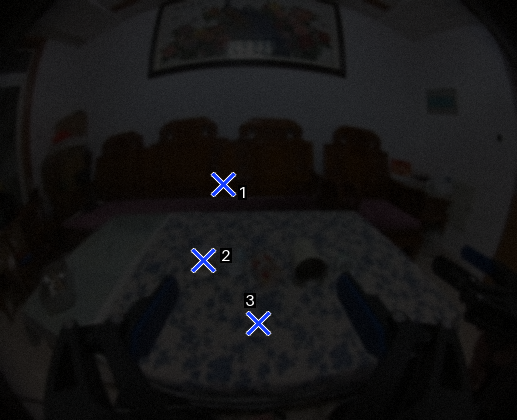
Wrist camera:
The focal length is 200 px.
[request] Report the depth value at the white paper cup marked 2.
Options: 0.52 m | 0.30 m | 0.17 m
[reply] 0.52 m
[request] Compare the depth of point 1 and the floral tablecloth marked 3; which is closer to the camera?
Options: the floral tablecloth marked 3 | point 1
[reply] the floral tablecloth marked 3
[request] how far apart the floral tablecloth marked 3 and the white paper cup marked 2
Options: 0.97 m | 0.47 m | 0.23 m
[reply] 0.23 m
